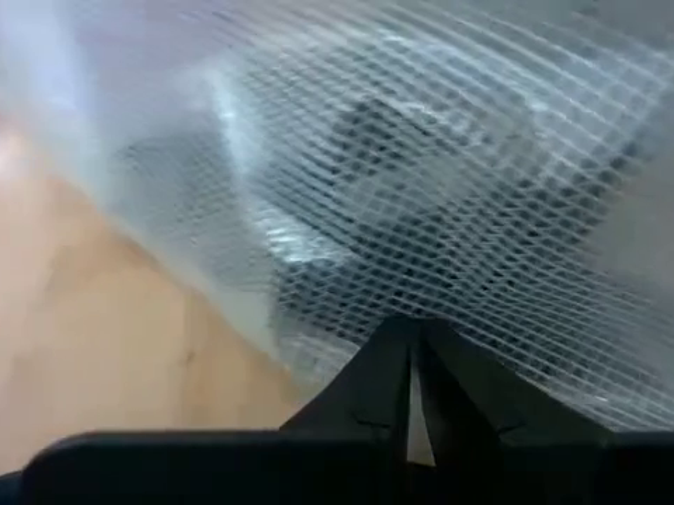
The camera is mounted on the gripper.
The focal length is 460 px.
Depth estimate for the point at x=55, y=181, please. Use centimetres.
19.0 cm

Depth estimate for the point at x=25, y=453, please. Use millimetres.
113 mm

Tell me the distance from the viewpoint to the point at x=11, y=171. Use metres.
0.195 m

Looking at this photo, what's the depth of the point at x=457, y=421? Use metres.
0.071 m

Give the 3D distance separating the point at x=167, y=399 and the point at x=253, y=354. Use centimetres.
2.4 cm

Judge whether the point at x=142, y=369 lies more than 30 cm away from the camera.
no

